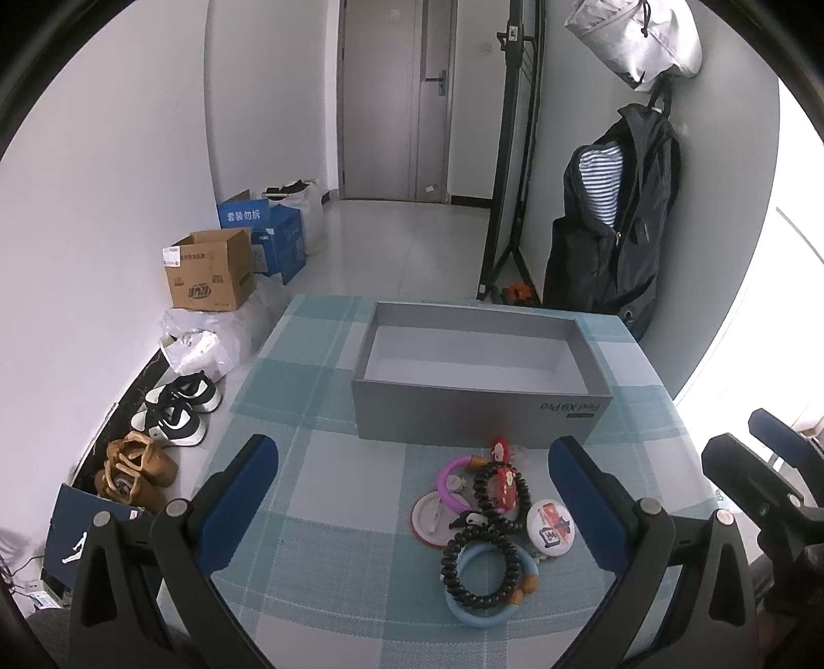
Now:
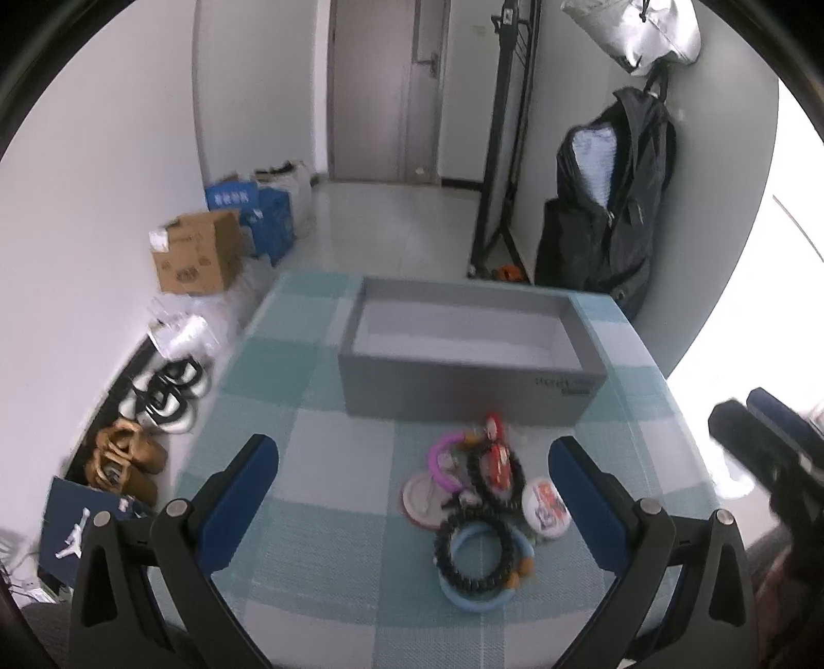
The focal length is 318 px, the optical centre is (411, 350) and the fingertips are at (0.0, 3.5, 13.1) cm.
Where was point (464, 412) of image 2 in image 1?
[472, 435]
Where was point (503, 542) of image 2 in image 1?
[507, 561]
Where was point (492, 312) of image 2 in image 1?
[500, 335]
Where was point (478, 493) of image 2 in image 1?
[484, 514]
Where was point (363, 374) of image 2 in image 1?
[375, 399]
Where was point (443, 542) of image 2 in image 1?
[450, 560]
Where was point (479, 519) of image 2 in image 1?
[485, 539]
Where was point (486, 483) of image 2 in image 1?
[493, 505]
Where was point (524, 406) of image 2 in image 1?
[530, 430]
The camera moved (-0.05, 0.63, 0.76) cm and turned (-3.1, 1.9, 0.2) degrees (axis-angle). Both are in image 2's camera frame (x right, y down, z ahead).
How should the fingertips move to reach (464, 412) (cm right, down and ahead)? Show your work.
In image 1: (472, 435)
Lens distortion: small
Corrected for the turn = (472, 435) rotated by (3.1, -1.9, -0.2) degrees = (461, 416)
Shift in y = 416 - 412 = 4 px, too small to triangulate
Depth ~ 21.7 cm
Right of the camera = (x - centre x) * depth / focal length = (464 - 411) * 21.7 / 318 = 3.6 cm
Down from the camera = (y - centre y) * depth / focal length = (412 - 350) * 21.7 / 318 = 4.2 cm
From the fingertips = (right, down, depth) - fingertips = (3.6, 4.2, 21.7) - (0.0, 3.5, 13.1) = (3.6, 0.7, 8.6) cm
Is that point where the fingertips would close? no
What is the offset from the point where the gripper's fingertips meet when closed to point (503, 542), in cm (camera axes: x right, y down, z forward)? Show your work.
In image 1: (507, 561)
Lens distortion: too large to triangulate
Depth ~ 15.4 cm
Right of the camera ~ 5.3 cm
Down from the camera ~ 11.1 cm
From the fingertips = (right, down, depth) - fingertips = (5.3, 11.1, 15.4) - (0.0, 3.5, 13.1) = (5.3, 7.6, 2.3) cm
Is that point where the fingertips would close? no
